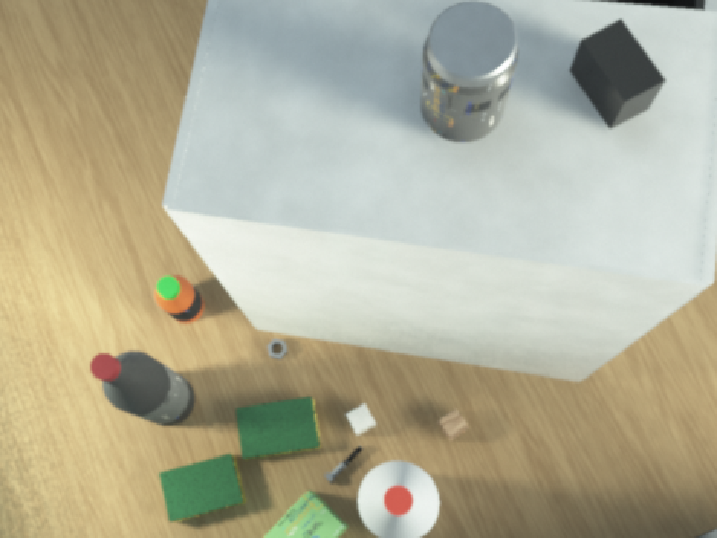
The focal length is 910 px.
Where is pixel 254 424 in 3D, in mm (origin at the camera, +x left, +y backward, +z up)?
(142, -1236, -212)

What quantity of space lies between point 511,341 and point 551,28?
15.56 inches

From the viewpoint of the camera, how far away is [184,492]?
1.212 meters

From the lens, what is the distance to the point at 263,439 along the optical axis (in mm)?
1230

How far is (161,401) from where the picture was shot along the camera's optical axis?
3.652 feet

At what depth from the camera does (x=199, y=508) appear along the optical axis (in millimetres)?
1206

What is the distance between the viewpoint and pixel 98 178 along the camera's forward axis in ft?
4.491

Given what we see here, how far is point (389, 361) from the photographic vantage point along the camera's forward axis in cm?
127.7

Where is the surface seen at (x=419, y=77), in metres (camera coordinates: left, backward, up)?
(-0.052, -0.808, 0.167)

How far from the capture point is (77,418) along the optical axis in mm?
1273

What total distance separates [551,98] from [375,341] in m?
0.514

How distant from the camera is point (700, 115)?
78.7 centimetres

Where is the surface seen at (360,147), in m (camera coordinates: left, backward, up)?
(-0.001, -0.794, 0.105)

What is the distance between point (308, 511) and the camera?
1.152 meters
